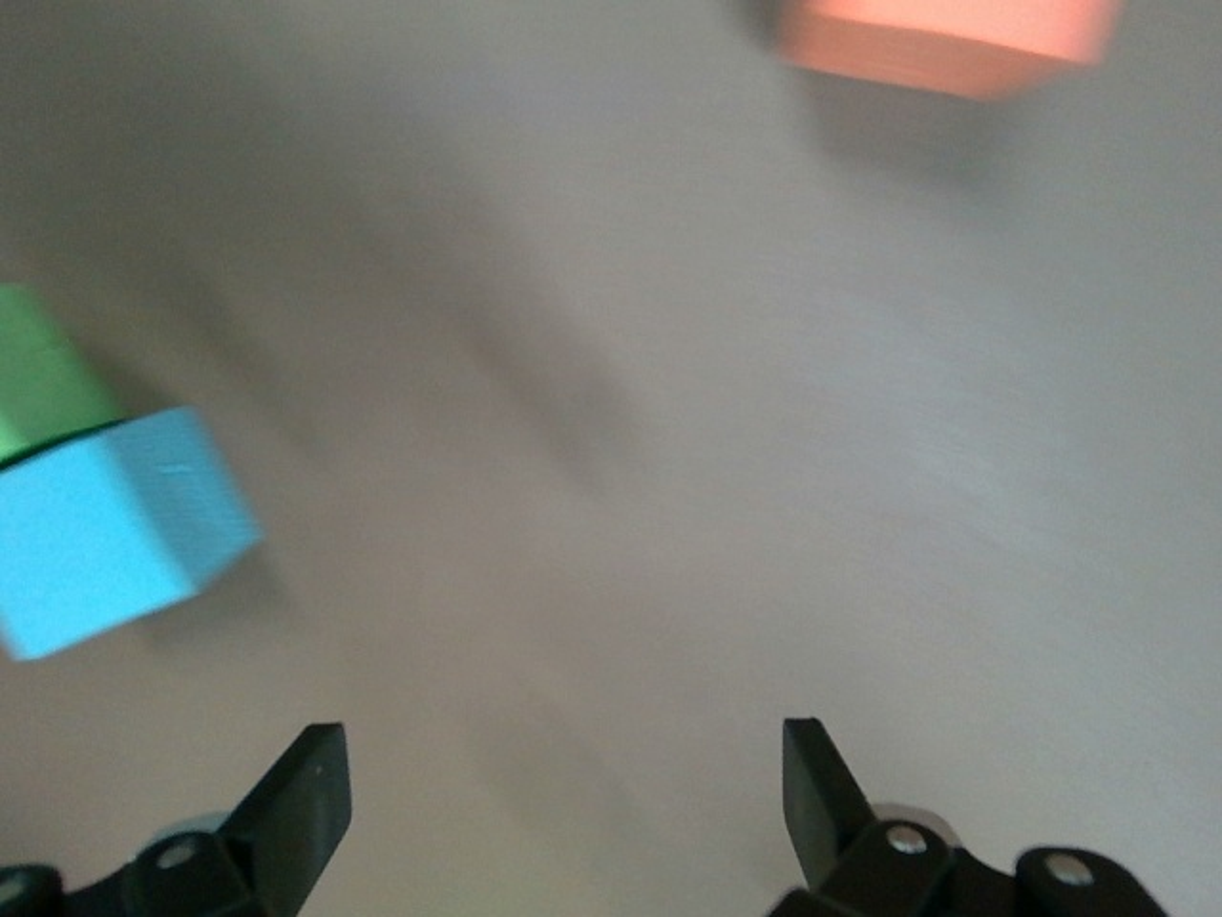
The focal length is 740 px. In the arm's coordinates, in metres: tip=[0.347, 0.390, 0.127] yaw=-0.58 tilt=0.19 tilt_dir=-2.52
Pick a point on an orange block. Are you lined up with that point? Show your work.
Orange block: pixel (978, 48)
Going straight down, the gripper lands at: (606, 517)
Offset right in the picture: about 0.103 m
Offset up in the picture: about 0.151 m
Picture right, in the arm's axes = (cos(yaw), sin(yaw)) = (cos(-0.58), sin(-0.58)) = (0.836, -0.548)
Picture up, in the arm's axes = (-sin(yaw), cos(yaw)) = (0.548, 0.836)
Move = offset right * picture right + offset up * picture up = 0.103 * (0.836, -0.548) + 0.151 * (0.548, 0.836) = (0.169, 0.070) m
Target = tip + move = (0.347, 0.390) + (0.169, 0.070) = (0.516, 0.460) m
Length of the move = sqrt(0.169^2 + 0.070^2) = 0.183 m
Lined up (within 0.02 m)? 0.183 >= 0.02, so no
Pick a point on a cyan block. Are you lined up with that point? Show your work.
Cyan block: pixel (125, 516)
Going straight down, the gripper lands at: (606, 517)
Offset right in the picture: about -0.152 m
Offset up in the picture: about 0.021 m
Picture right, in the arm's axes = (cos(yaw), sin(yaw)) = (cos(-0.58), sin(-0.58)) = (0.836, -0.548)
Picture up, in the arm's axes = (-sin(yaw), cos(yaw)) = (0.548, 0.836)
Move = offset right * picture right + offset up * picture up = -0.152 * (0.836, -0.548) + 0.021 * (0.548, 0.836) = (-0.116, 0.101) m
Target = tip + move = (0.347, 0.390) + (-0.116, 0.101) = (0.231, 0.491) m
Length of the move = sqrt((-0.116)^2 + 0.101^2) = 0.154 m
Lined up (within 0.02 m)? 0.154 >= 0.02, so no
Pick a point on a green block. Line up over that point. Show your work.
Green block: pixel (52, 400)
Going straight down, the gripper lands at: (606, 517)
Offset right in the picture: about -0.196 m
Offset up in the picture: about 0.053 m
Picture right, in the arm's axes = (cos(yaw), sin(yaw)) = (cos(-0.58), sin(-0.58)) = (0.836, -0.548)
Picture up, in the arm's axes = (-sin(yaw), cos(yaw)) = (0.548, 0.836)
Move = offset right * picture right + offset up * picture up = -0.196 * (0.836, -0.548) + 0.053 * (0.548, 0.836) = (-0.135, 0.152) m
Target = tip + move = (0.347, 0.390) + (-0.135, 0.152) = (0.212, 0.542) m
Length of the move = sqrt((-0.135)^2 + 0.152^2) = 0.203 m
Lined up before the move (within 0.02 m)? 0.203 >= 0.02, so no
